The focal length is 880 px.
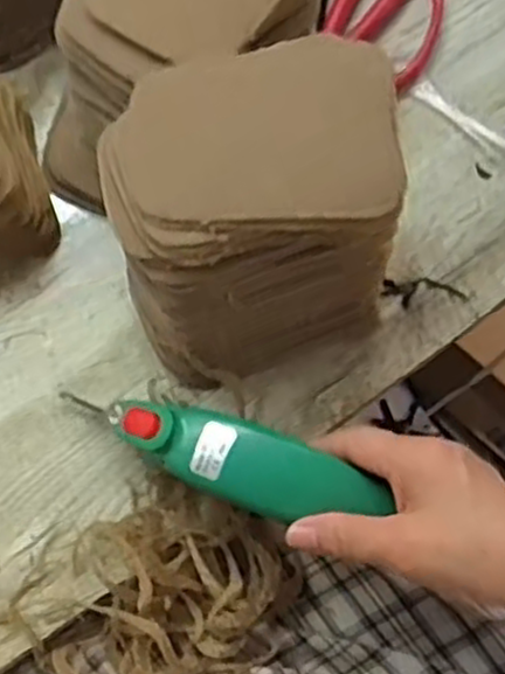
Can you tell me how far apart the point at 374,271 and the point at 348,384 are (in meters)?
0.06

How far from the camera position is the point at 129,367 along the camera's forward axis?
1.610ft

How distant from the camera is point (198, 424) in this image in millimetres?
429

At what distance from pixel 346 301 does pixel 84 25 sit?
0.621 ft

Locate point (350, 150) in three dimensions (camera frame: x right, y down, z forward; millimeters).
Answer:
(42, -79, 409)

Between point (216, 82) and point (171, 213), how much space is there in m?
0.06

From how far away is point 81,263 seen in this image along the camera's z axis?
20.32 inches

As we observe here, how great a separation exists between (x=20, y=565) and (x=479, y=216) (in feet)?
1.08

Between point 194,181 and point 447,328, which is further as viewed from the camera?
point 447,328

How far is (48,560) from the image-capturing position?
17.70 inches

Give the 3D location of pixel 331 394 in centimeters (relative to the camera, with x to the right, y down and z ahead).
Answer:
(4.3, 3.3, 49.5)

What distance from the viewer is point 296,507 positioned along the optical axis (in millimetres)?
412

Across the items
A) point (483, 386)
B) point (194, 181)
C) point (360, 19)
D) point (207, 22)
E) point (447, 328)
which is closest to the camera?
point (194, 181)

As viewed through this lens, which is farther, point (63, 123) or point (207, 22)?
point (63, 123)

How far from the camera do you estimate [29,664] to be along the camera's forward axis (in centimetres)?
44.3

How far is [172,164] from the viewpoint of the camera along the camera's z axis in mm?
402

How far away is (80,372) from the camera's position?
19.30 inches

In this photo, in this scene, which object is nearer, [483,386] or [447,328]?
[447,328]

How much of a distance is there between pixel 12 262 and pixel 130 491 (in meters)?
0.15

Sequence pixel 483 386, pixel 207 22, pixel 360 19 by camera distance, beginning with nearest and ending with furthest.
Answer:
1. pixel 207 22
2. pixel 360 19
3. pixel 483 386

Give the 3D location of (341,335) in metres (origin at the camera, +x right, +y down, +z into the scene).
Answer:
(0.049, 0.001, 0.499)

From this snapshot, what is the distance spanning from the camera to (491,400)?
0.98 metres
